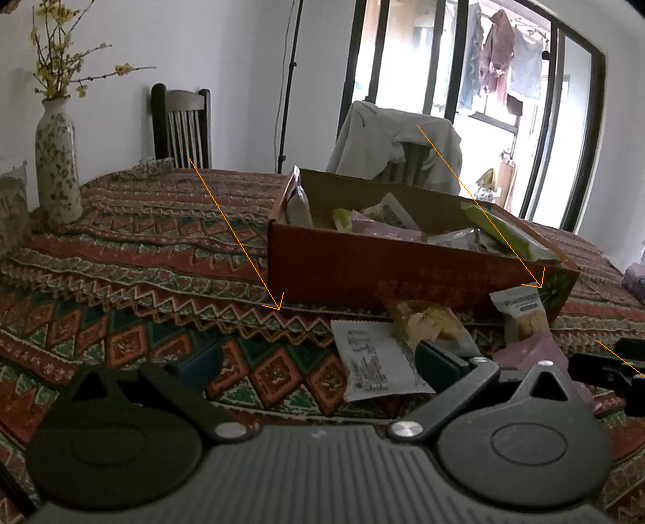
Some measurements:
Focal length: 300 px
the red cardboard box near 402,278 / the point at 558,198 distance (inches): 119
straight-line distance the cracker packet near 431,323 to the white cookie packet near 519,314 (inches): 4
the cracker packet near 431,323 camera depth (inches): 8
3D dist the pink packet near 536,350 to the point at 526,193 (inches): 101
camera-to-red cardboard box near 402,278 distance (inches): 9
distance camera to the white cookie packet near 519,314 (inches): 9
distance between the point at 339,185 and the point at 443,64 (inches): 79
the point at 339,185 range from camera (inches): 17
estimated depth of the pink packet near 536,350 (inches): 7
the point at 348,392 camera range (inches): 7
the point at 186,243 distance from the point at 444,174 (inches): 44
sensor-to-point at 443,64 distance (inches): 65
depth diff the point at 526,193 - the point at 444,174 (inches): 37
